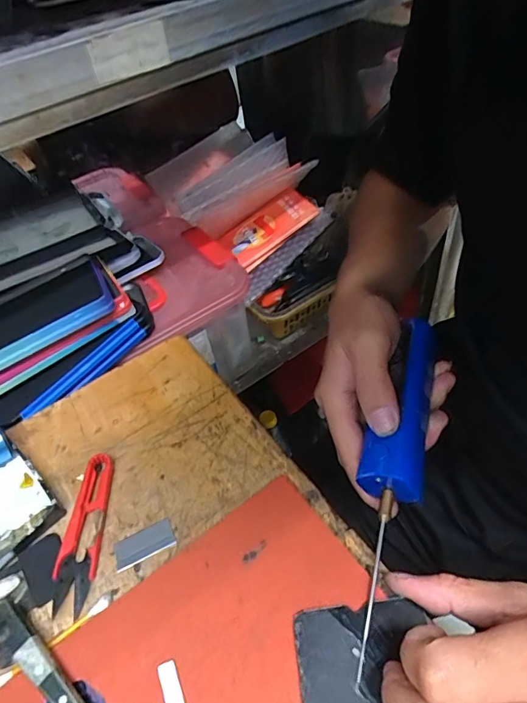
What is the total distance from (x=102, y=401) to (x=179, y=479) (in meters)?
0.105

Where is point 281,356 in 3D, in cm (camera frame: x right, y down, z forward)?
(2.5, 0.6, 61.7)

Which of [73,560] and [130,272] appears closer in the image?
[73,560]

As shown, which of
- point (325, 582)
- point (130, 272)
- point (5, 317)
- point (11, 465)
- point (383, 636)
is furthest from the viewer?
point (130, 272)

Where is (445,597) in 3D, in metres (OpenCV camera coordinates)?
(0.093, 0.126, 0.230)

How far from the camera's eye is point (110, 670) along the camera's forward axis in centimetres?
24.1

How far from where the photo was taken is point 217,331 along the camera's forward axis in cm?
51.0

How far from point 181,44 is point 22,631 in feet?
1.169

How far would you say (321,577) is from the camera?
260mm

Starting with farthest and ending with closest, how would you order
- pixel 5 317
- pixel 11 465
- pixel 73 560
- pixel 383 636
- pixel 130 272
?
pixel 130 272
pixel 5 317
pixel 11 465
pixel 73 560
pixel 383 636

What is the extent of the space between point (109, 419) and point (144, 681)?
181 mm

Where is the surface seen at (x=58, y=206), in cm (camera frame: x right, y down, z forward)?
(-26.2, -18.5, 57.2)

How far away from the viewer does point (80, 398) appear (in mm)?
375

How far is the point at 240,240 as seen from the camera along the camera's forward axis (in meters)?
0.610

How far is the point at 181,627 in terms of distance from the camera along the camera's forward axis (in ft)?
0.823

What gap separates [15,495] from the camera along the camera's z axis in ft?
1.053

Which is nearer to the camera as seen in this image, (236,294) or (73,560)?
(73,560)

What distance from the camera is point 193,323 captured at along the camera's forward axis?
468mm

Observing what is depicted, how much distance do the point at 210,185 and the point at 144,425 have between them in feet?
1.217

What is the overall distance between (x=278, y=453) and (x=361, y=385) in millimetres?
82

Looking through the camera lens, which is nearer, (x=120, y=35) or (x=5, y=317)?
(x=120, y=35)

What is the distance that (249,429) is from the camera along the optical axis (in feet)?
1.104

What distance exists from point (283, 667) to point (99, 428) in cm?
21.3
